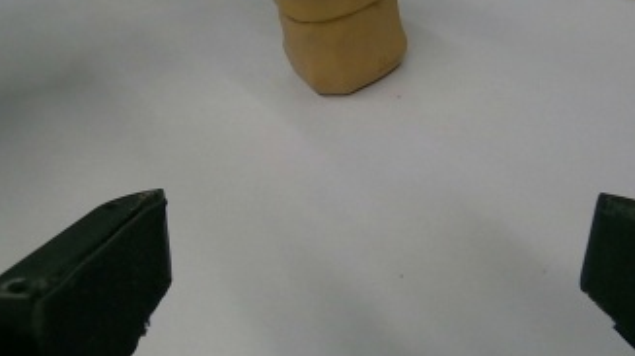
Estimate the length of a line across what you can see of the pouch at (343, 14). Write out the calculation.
Physical span ≈ 7.3 cm
Edges: (283, 29), (397, 1)
Span in the image = √((397 - 283)² + (29 - 1)²) = 117 px
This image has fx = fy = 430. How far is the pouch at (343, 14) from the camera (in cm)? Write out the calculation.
Depth = focal length × physical span / span in the image = 430 × 7.3 / 117 = 26.8 cm
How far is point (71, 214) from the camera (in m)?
0.258
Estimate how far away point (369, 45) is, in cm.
26.8
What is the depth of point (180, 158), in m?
0.274
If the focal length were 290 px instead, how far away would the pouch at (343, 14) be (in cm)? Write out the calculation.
Depth = focal length × physical span / span in the image = 290 × 7.3 / 117 = 18.1 cm
